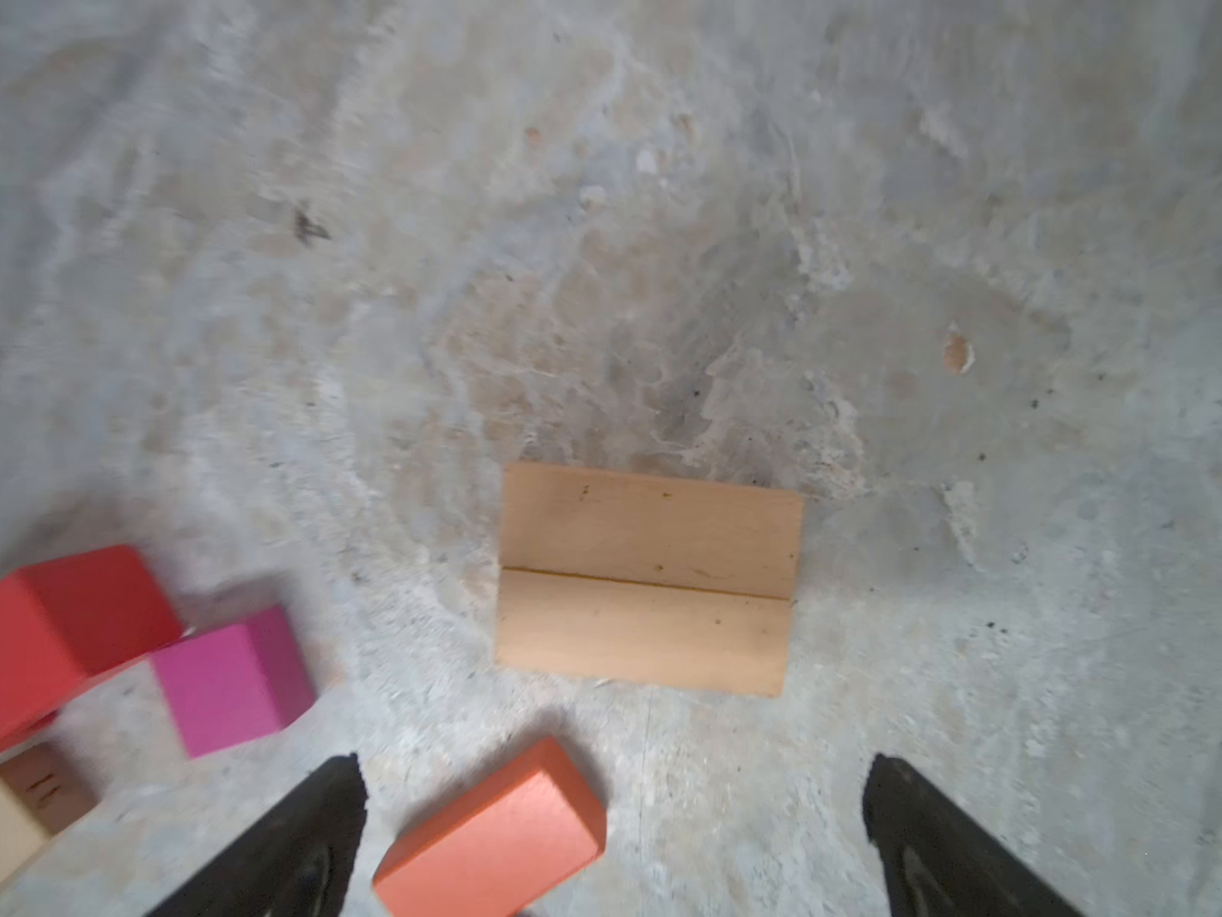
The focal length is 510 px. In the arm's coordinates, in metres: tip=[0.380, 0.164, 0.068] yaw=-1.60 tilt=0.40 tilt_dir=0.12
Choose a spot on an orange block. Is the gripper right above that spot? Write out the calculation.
Orange block: pixel (491, 834)
Where the gripper would land: (615, 690)
Gap right in the image: about -0.033 m
Gap up in the image: about -0.038 m
Image right, in the arm's axes = (cos(yaw), sin(yaw)) = (cos(-1.60), sin(-1.60)) = (-0.029, -1.000)
Image up, in the arm's axes = (-sin(yaw), cos(yaw)) = (1.000, -0.029)
Move = gap right * image right + gap up * image up = -0.033 * (-0.029, -1.000) + (-0.038) * (1.000, -0.029) = (-0.037, 0.034) m
Target = tip + move = (0.380, 0.164) + (-0.037, 0.034) = (0.343, 0.198) m
Distance to move = sqrt((-0.037)^2 + 0.034^2) = 0.050 m
Lined up (within 0.02 m)? 0.050 >= 0.02, so no
